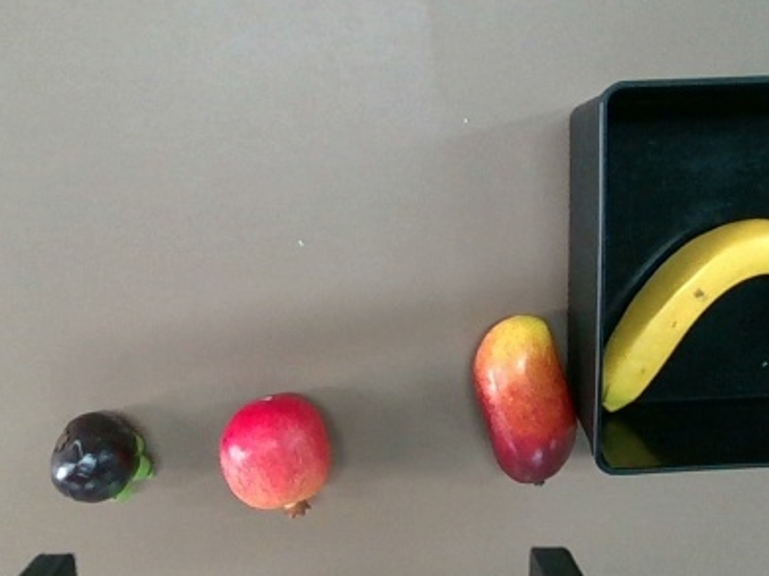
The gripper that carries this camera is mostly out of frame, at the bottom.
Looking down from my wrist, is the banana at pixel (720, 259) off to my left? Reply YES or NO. NO
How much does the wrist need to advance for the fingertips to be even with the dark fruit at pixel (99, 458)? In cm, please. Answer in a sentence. The approach depth from the fingertips to the dark fruit at pixel (99, 458) is about 36cm.
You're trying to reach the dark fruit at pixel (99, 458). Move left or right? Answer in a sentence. For alignment with the dark fruit at pixel (99, 458), the direction of travel is left.
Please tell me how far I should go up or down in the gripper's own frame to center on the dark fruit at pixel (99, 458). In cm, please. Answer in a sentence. For the arm to point straight at the dark fruit at pixel (99, 458), its up/down shift in the gripper frame is 9cm down.
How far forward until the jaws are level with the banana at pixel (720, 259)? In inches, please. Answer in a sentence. The fingertips would draw even with the banana at pixel (720, 259) after a forward move of 14in.
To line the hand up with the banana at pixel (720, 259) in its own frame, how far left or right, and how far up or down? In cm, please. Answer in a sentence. The alignment correction needed for the banana at pixel (720, 259) in the gripper frame is 26cm right and 4cm up.
